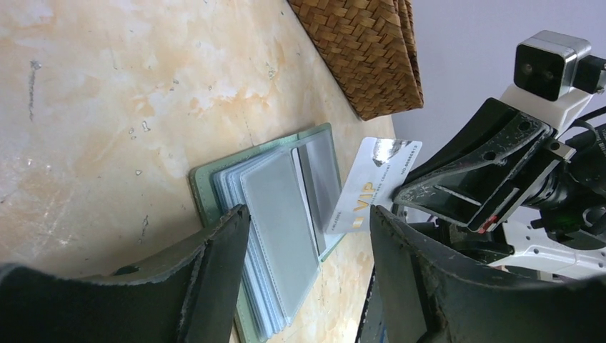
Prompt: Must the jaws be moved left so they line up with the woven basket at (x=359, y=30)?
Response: No

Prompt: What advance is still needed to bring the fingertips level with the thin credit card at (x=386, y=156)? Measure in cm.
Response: Approximately 6.7cm.

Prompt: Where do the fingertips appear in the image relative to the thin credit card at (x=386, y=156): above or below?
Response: The fingertips appear below the thin credit card at (x=386, y=156) in the image.

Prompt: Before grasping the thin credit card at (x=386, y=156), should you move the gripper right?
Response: Yes

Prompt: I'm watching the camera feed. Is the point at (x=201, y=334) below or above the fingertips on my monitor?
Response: The point at (x=201, y=334) appears below the fingertips in the photo.

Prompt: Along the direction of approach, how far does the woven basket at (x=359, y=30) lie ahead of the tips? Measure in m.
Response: Still 0.191m.

